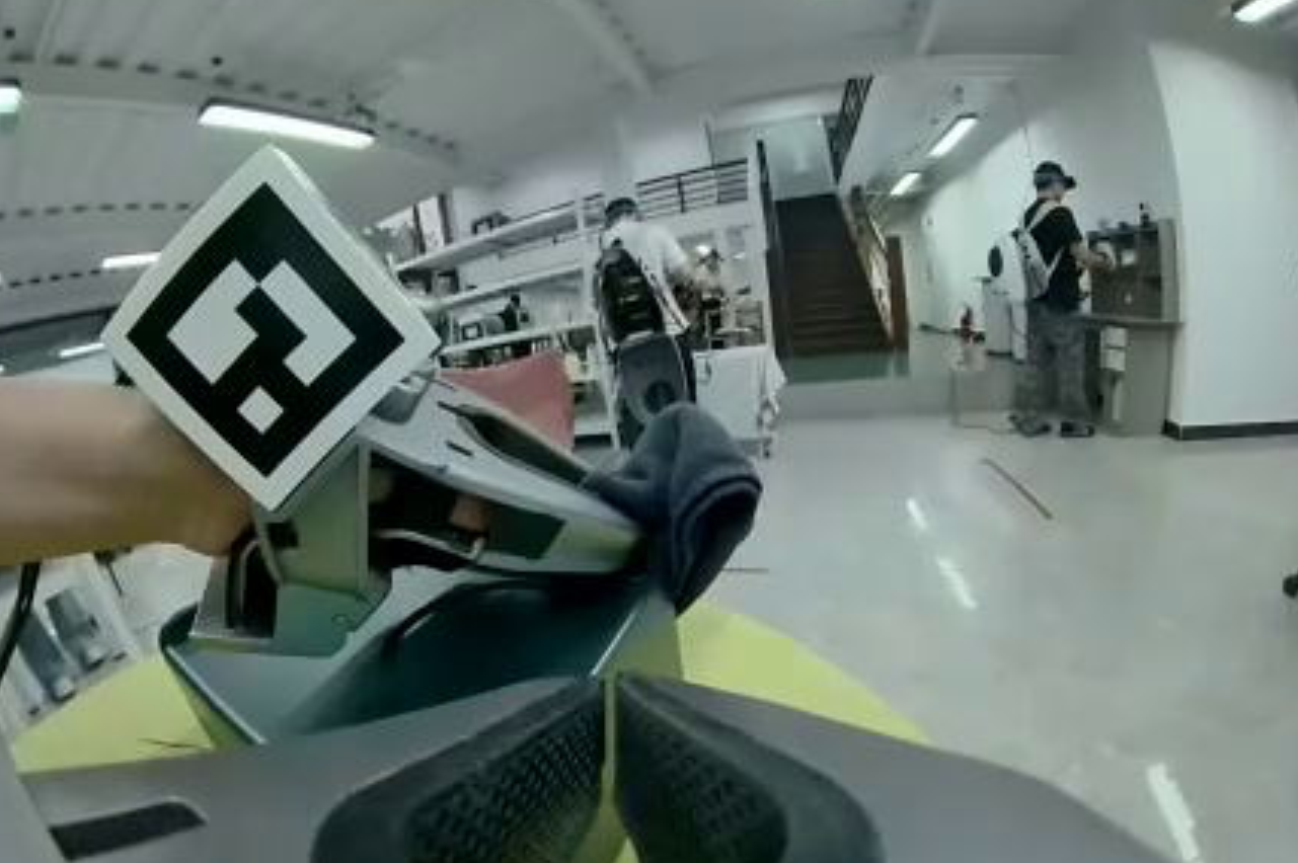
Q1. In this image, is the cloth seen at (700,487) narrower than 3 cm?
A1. No

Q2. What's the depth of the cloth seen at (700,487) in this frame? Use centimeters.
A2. It's roughly 19.0 cm from the lens.

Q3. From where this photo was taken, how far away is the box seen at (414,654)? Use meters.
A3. Looks like 0.176 m.

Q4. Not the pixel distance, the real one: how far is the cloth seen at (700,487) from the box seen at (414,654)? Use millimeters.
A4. About 139 mm apart.

